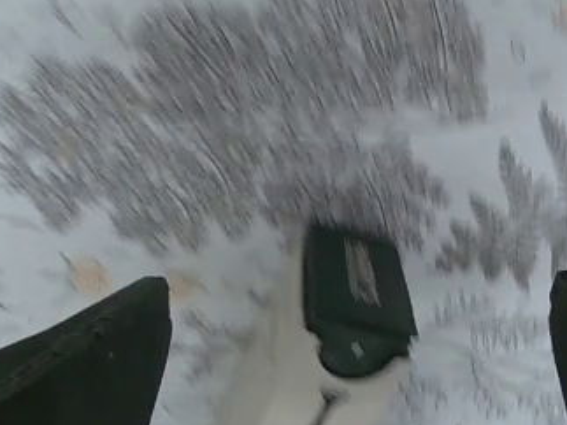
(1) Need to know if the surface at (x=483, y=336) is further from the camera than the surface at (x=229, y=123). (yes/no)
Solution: Yes.
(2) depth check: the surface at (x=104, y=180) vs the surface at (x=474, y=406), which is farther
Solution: The surface at (x=474, y=406).
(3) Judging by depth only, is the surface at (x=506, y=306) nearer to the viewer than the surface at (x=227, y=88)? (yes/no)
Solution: No.
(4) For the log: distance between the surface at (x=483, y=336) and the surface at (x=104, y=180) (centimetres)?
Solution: 15.2 centimetres.
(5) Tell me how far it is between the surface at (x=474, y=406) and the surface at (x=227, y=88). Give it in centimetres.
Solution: 16.5 centimetres.
